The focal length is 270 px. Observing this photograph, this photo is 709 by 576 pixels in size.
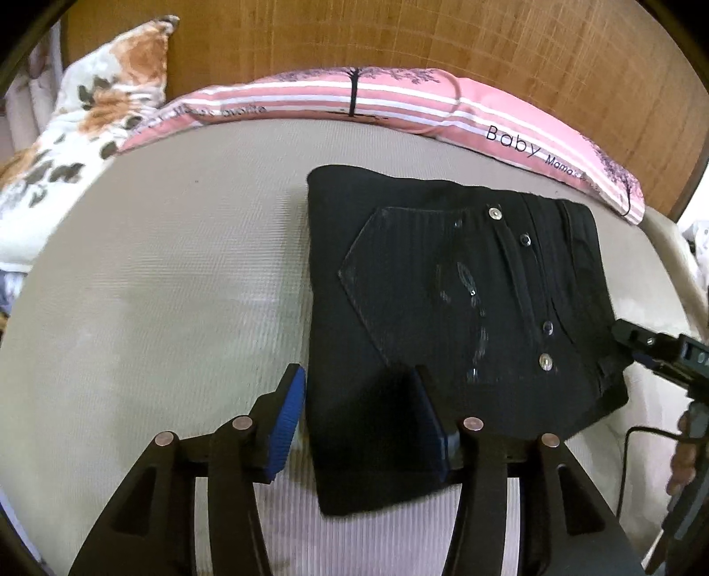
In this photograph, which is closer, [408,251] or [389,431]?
[389,431]

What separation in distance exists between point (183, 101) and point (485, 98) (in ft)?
1.482

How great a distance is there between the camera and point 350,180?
18.1cm

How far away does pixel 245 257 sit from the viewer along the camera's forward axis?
0.624 feet

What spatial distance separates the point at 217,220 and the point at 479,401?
235 mm

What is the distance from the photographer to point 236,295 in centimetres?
17.4

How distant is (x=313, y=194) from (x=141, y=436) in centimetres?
19.9

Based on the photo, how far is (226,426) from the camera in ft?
0.237

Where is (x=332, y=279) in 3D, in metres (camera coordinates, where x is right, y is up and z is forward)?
(-0.012, 0.011, 0.139)

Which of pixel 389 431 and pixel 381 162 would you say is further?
pixel 381 162

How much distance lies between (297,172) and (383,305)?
0.609 feet

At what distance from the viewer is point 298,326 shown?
0.167 meters

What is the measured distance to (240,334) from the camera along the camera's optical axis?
16.0 cm

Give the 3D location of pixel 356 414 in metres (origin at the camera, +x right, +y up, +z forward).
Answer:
(0.000, -0.050, 0.113)

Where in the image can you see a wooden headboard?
[399,35]

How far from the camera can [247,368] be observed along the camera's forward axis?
0.149 m

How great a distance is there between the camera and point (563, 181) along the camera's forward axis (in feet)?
1.117

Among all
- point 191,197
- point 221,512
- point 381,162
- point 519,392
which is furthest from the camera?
point 381,162
